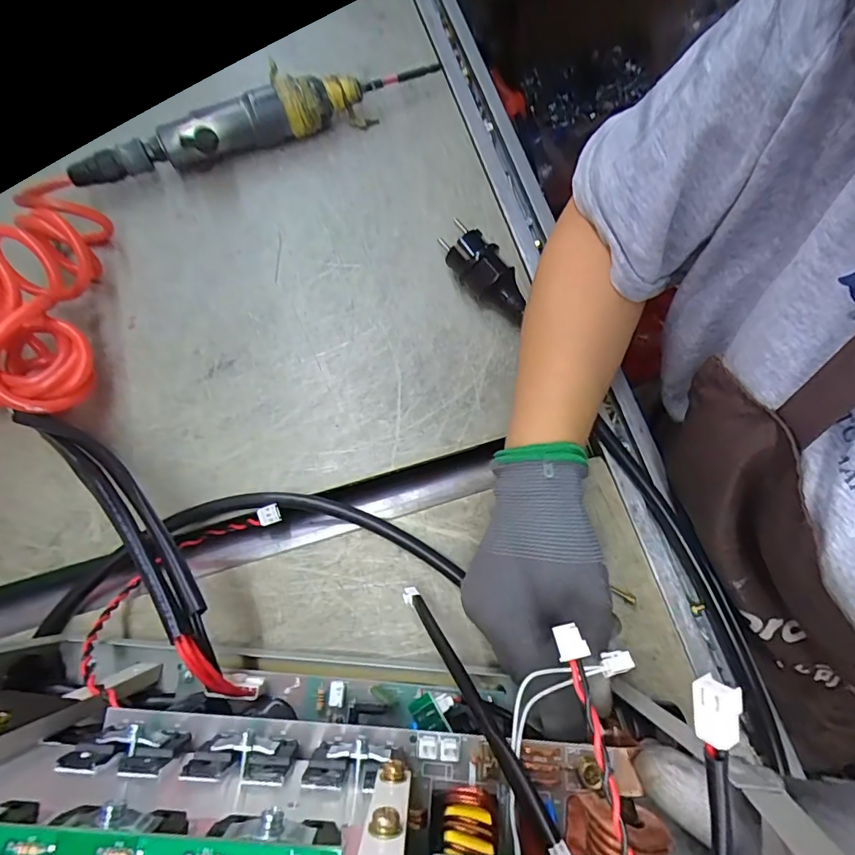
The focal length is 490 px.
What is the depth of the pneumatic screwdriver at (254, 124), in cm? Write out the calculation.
Edges: (70, 166), (441, 68)
Physical size across the line of sight ≈ 32.9 cm
Size in pixels = √((441 − 70)² + (166 − 68)²) = 384 px
Distance = focal length × physical size / size in pixels = 490 × 32.9 / 384 = 42.0 cm
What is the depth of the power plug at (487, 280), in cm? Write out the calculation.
Edges: (439, 238), (522, 321)
Physical size across the line of sight ≈ 9.1 cm
Size in pixels = √((522 − 439)² + (321 − 238)²) = 117 px
Distance = focal length × physical size / size in pixels = 490 × 9.1 / 117 = 38.1 cm
